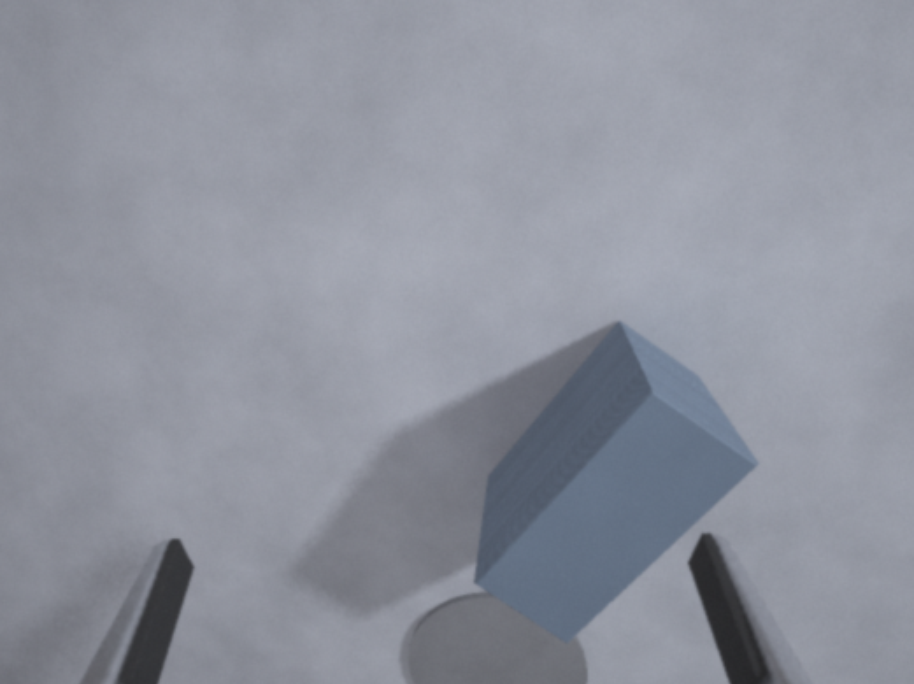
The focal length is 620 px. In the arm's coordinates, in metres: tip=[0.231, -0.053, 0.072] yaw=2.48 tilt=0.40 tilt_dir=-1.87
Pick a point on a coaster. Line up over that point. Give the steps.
Coaster: pixel (495, 667)
Where the gripper would land: (492, 312)
Gap right in the picture ≈ 0.005 m
Gap up in the picture ≈ -0.175 m
Picture right, in the arm's axes = (cos(yaw), sin(yaw)) = (cos(2.48), sin(2.48)) = (-0.789, 0.614)
Picture up, in the arm's axes = (-sin(yaw), cos(yaw)) = (-0.614, -0.789)
Move = gap right * picture right + gap up * picture up = 0.005 * (-0.789, 0.614) + (-0.175) * (-0.614, -0.789) = (0.104, 0.141) m
New position = tip + move = (0.231, -0.053) + (0.104, 0.141) = (0.335, 0.088) m
Distance to move = sqrt(0.104^2 + 0.141^2) = 0.175 m
Lined up before the move (within 0.02 m)? 0.175 >= 0.02, so no
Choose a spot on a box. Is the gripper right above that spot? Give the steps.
Box: pixel (604, 483)
Where the gripper would land: (492, 312)
Gap right in the picture ≈ 0.037 m
Gap up in the picture ≈ -0.032 m
Picture right, in the arm's axes = (cos(yaw), sin(yaw)) = (cos(2.48), sin(2.48)) = (-0.789, 0.614)
Picture up, in the arm's axes = (-sin(yaw), cos(yaw)) = (-0.614, -0.789)
Move = gap right * picture right + gap up * picture up = 0.037 * (-0.789, 0.614) + (-0.032) * (-0.614, -0.789) = (-0.010, 0.048) m
New position = tip + move = (0.231, -0.053) + (-0.010, 0.048) = (0.221, -0.005) m
Distance to move = sqrt((-0.010)^2 + 0.048^2) = 0.049 m
Lined up (within 0.02 m)? 0.049 >= 0.02, so no
